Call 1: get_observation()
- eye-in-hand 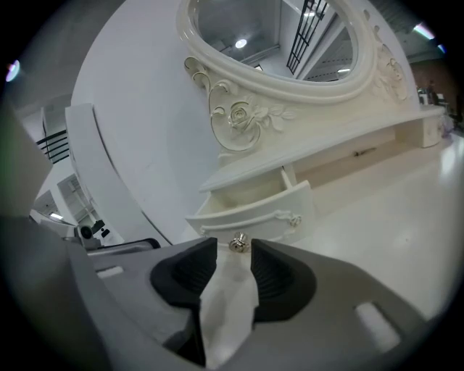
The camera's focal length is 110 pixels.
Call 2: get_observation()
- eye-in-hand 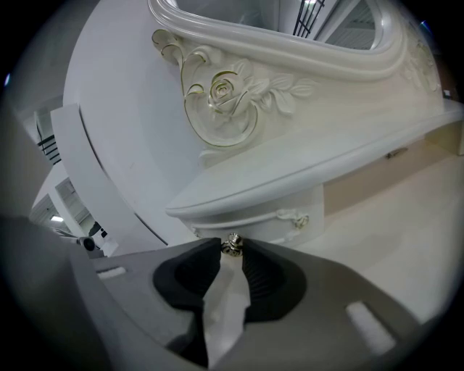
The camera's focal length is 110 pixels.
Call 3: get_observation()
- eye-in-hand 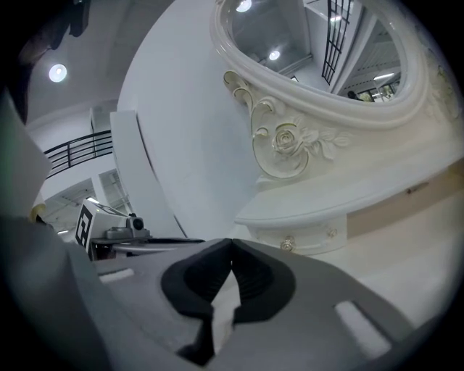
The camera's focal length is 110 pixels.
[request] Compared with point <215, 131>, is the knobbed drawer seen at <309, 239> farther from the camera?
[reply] no
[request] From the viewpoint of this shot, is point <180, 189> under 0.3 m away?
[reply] no
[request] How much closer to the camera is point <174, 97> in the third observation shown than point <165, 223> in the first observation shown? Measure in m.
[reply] 0.285 m
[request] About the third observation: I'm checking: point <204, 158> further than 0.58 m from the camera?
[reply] no
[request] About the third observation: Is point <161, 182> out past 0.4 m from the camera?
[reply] yes
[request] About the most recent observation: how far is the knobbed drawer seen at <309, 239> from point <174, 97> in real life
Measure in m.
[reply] 0.682 m
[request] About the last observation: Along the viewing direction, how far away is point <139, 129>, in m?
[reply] 0.748 m
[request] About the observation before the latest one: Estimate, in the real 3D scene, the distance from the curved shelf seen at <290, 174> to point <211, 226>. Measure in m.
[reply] 0.095 m
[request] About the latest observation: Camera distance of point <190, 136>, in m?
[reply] 0.423 m
